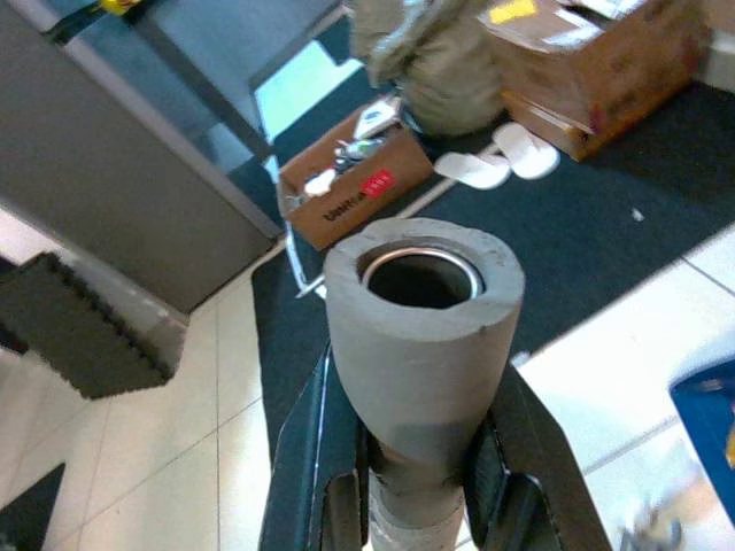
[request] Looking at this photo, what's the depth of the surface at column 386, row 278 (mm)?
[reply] The camera is 71 millimetres from the surface at column 386, row 278.
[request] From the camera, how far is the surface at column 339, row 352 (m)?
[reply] Its depth is about 0.069 metres.
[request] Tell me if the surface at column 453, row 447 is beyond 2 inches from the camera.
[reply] yep
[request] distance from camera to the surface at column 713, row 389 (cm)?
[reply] It's roughly 69.9 centimetres from the lens.
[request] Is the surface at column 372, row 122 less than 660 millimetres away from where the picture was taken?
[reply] nope
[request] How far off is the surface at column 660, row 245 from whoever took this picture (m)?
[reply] That's 0.893 metres.
